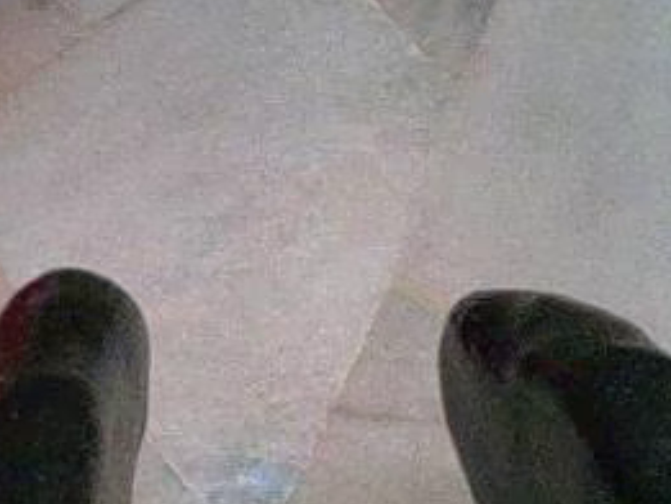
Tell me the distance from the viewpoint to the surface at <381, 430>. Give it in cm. 64.8 cm
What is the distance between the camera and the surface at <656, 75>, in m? 0.689 m
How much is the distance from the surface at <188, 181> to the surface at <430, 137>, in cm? 15.6 cm
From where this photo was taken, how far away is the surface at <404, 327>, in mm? 658 mm
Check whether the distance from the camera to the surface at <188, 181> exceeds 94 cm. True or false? false
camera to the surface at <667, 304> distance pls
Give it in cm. 67.3 cm
